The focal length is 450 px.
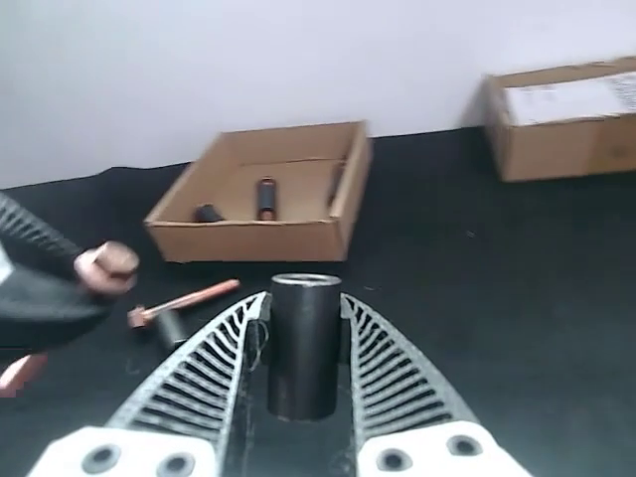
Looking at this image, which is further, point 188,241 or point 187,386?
point 188,241

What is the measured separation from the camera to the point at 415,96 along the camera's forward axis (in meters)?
0.458

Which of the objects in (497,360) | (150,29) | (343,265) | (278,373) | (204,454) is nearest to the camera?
(204,454)

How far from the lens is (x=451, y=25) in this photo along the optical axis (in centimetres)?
41.0

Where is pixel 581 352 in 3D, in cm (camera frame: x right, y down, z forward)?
(14.7, 6.7, 25.0)

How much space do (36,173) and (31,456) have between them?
41.0 cm

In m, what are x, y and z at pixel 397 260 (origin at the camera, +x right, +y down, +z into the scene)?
(0.062, 0.023, 0.343)

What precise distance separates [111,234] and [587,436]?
0.431 m

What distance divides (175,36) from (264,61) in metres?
0.091

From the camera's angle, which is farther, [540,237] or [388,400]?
[540,237]

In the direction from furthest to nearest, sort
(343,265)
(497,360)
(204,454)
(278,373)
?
(343,265) > (497,360) > (278,373) > (204,454)

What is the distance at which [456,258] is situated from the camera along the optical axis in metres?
0.329

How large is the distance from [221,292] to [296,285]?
0.239m

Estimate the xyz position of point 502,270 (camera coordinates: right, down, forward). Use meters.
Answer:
(0.128, 0.027, 0.310)

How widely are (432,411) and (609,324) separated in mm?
226

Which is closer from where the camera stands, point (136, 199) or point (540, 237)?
point (540, 237)

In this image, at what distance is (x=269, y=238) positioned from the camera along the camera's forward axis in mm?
353

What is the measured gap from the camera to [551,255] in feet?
1.017

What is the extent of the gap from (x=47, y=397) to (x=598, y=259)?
39.0 cm

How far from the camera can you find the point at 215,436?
0.277 ft

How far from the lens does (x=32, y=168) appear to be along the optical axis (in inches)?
22.64

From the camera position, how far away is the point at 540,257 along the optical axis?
31.1 cm

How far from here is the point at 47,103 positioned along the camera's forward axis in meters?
0.514
